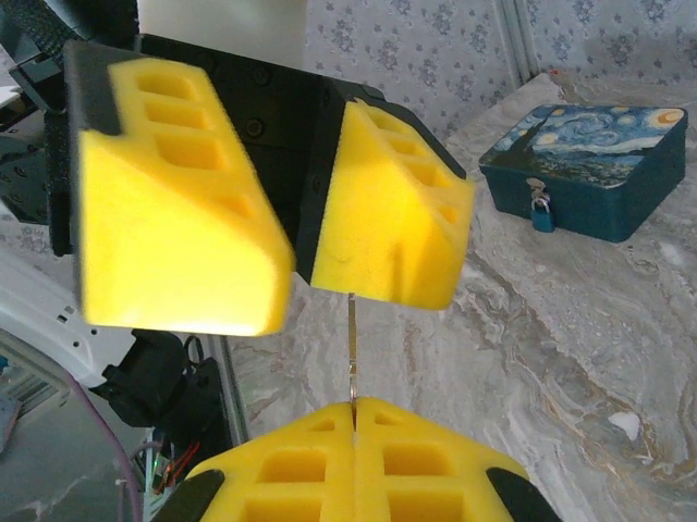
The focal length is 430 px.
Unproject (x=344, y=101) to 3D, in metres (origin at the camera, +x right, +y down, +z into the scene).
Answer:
(-0.002, -0.046, 0.121)

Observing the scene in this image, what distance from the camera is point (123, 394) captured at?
41.7 cm

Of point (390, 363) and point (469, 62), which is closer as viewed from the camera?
point (390, 363)

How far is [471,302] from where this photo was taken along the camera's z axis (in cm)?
46.6

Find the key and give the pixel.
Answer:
(352, 348)

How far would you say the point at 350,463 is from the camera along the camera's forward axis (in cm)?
6.5

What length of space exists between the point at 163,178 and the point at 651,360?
0.396 meters

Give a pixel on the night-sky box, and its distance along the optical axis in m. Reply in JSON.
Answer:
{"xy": [588, 164], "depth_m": 0.424}

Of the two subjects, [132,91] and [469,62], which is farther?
[469,62]

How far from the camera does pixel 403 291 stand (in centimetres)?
9.8

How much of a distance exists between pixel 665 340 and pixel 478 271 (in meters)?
0.193

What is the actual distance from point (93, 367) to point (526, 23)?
0.852 meters

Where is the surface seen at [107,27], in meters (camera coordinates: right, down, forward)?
(-0.089, -0.086, 0.155)

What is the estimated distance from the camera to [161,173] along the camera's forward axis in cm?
6.4

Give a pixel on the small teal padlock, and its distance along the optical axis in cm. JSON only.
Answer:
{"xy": [538, 214], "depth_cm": 48.0}

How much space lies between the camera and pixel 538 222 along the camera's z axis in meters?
0.486

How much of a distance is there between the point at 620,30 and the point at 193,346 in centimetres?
78.7

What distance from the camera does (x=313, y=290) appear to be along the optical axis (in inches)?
24.22

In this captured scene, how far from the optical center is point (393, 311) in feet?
1.677

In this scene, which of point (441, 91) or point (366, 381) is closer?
point (366, 381)
